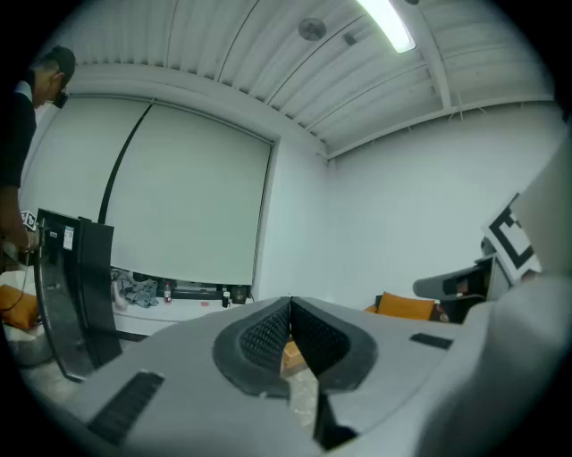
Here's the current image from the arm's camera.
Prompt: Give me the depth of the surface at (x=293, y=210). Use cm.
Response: 172.7 centimetres or so.

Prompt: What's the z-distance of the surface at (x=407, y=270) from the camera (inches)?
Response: That's 43.8 inches.

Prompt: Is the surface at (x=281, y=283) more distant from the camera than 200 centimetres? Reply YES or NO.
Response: NO

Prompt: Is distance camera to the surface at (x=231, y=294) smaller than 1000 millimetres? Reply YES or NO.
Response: NO

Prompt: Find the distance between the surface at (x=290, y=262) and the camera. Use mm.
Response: Around 1638 millimetres.

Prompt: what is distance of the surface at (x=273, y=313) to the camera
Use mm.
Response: The surface at (x=273, y=313) sits about 79 millimetres away.

